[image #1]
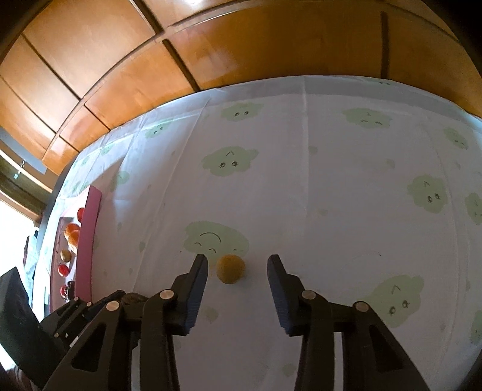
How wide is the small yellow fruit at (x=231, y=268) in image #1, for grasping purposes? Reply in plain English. For the small yellow fruit at (x=231, y=268) in image #1, the width is 2.3 centimeters.
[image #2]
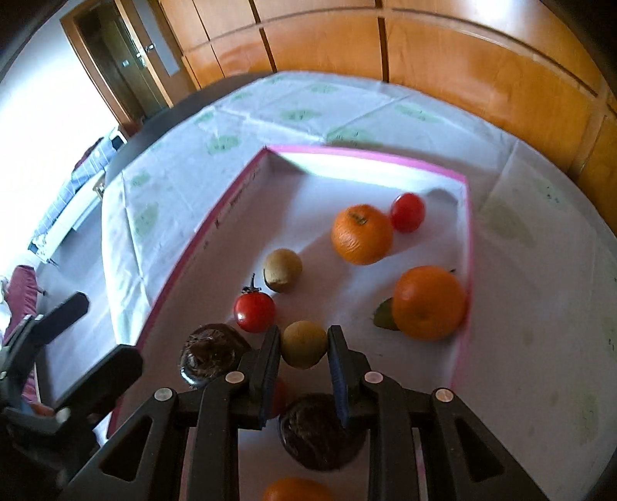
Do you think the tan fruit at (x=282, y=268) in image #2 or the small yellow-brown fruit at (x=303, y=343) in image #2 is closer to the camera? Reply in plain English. Depth-wise, of the tan fruit at (x=282, y=268) in image #2 and the small yellow-brown fruit at (x=303, y=343) in image #2, the nearer is the small yellow-brown fruit.
